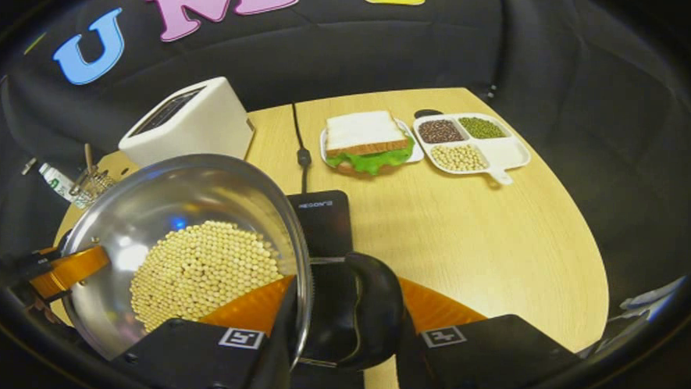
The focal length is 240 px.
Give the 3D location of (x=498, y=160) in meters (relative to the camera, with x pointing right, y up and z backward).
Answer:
(0.221, 0.057, -0.282)

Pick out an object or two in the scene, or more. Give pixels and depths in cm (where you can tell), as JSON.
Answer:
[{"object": "divided dish", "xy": [474, 141], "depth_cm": 30.1}, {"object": "flat black cooktop", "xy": [322, 213]}, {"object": "sandwich", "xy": [364, 141], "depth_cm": 28.1}, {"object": "pot", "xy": [182, 201], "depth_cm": 19.0}, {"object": "smooth wooden table", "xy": [478, 243], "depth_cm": 21.6}]

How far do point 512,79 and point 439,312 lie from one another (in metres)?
0.811

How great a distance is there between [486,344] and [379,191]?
233 millimetres

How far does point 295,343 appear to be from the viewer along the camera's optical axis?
0.283 ft

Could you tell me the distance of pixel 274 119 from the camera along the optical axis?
0.425 metres

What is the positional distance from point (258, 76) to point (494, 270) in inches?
25.93

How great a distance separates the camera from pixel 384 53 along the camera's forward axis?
48.6 cm

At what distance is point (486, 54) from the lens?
459 mm

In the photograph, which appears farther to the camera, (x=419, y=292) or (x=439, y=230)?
(x=439, y=230)

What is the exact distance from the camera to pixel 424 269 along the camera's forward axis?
20.4cm

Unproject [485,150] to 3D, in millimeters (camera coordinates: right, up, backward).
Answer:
(205, 74, -294)

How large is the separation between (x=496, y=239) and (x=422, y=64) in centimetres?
54.5

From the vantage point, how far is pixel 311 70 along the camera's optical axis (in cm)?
51.8

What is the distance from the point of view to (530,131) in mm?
559

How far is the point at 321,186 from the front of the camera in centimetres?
29.4

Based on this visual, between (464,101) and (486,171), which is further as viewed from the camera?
(464,101)

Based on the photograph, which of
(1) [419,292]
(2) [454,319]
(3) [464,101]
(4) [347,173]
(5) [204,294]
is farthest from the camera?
(3) [464,101]
